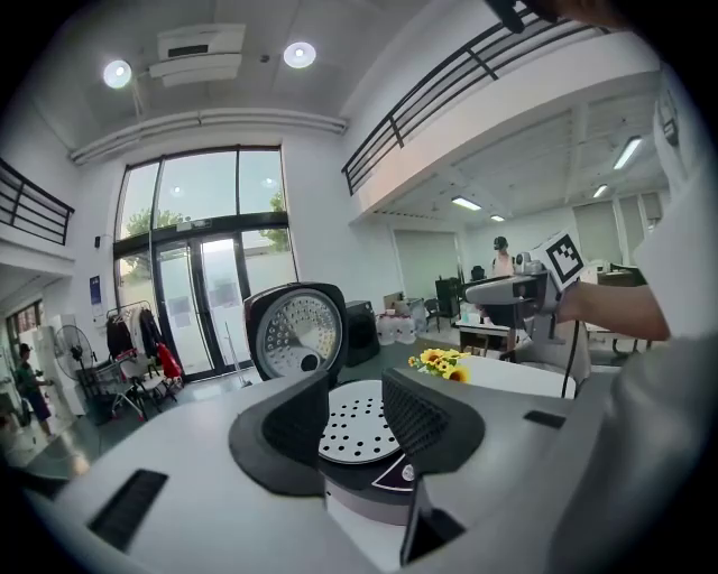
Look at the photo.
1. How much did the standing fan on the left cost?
The photo can't tell me that.
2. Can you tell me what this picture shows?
It's a wide-angle view past dark gripper jaws of an open, round appliance on a white table, in a bright, high-ceilinged room with tall glass doors and a few people.
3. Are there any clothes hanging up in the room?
Yes, there are clothes hanging on a rack near the doors.
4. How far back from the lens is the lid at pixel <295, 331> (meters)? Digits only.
0.39
